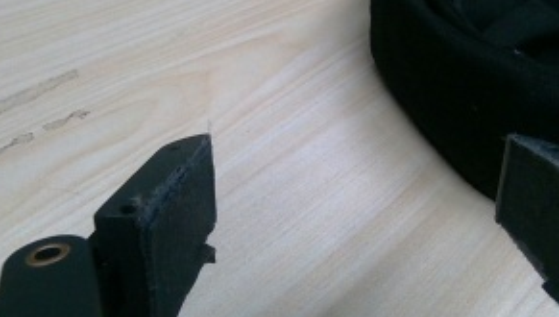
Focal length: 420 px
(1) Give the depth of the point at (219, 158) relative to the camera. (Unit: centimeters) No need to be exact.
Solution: That's 19 centimeters.
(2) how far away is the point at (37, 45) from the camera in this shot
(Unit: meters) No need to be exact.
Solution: 0.22 meters or so.
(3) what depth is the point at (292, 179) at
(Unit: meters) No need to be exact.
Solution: Around 0.18 meters.
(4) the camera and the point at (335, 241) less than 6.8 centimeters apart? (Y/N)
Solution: N
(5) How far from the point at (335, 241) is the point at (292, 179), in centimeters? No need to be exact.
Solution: Straight line: 3 centimeters.
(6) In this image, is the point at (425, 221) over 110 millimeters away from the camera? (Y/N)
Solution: Y
